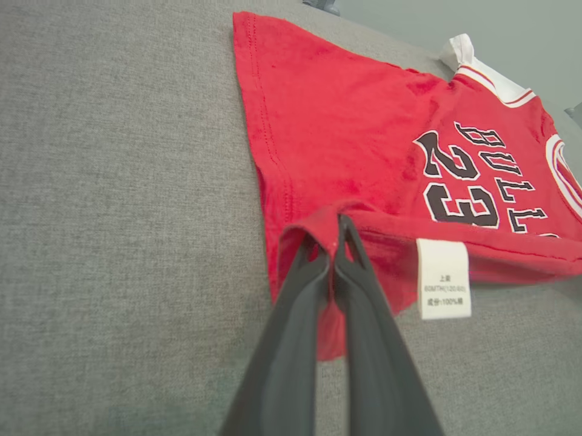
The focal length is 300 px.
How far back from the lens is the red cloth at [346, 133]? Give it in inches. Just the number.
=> 9.0
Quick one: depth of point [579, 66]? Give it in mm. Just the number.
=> 768
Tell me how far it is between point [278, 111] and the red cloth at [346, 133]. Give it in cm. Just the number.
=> 5.5
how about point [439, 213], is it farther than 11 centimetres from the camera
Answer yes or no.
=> Yes
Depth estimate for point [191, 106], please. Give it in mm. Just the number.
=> 197
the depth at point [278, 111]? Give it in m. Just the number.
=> 0.216
